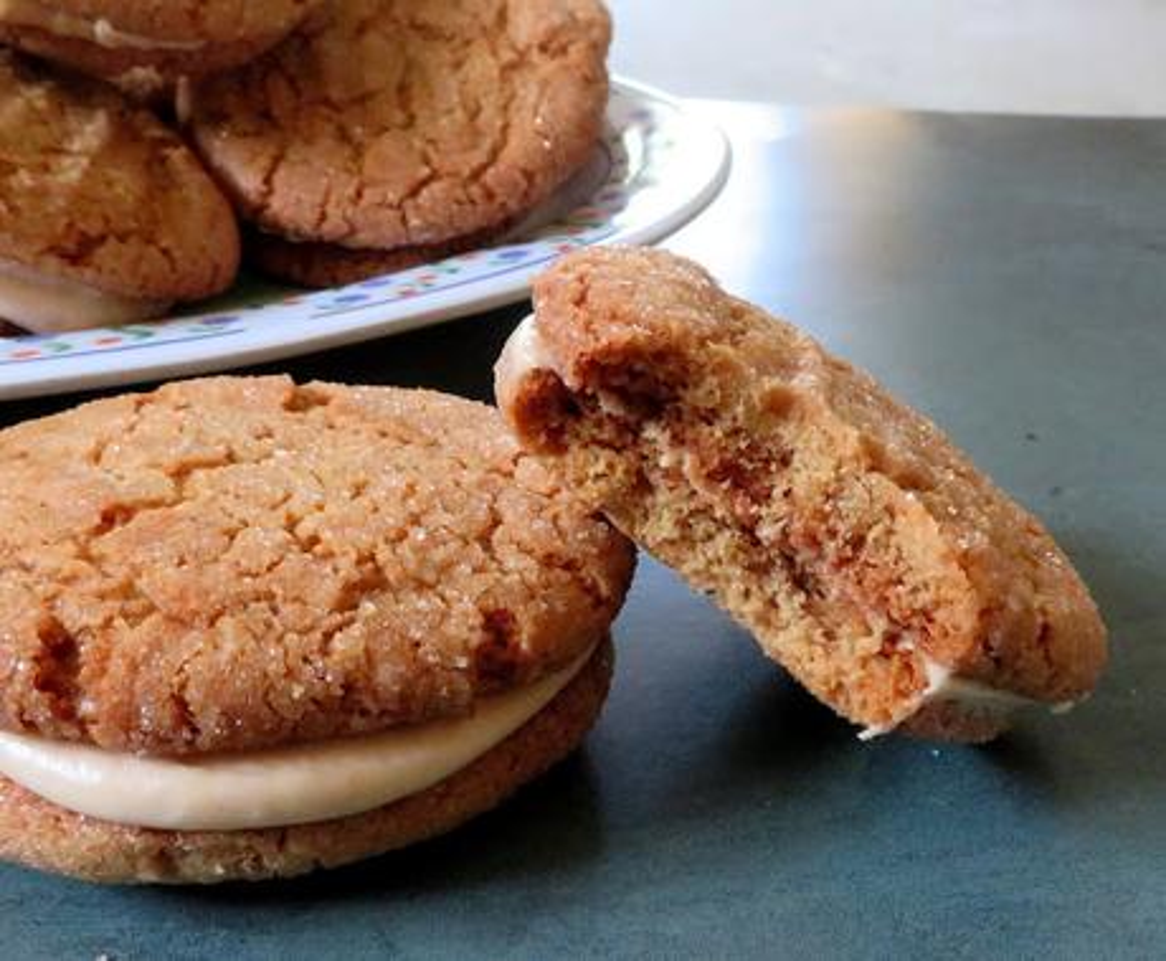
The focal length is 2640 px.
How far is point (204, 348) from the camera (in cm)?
33.7
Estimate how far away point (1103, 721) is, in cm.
30.1
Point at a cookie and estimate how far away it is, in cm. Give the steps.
Position in the image: (797, 500)
Endpoints: (538, 303), (1070, 703)
Span in pixels = √((1070 − 538)² + (703 − 303)²) = 666 px
Physical span ≈ 7.0 cm
Depth = focal length × physical span / span in pixels = 2640 × 7.0 / 666 = 27.7 cm
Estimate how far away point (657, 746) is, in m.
0.292
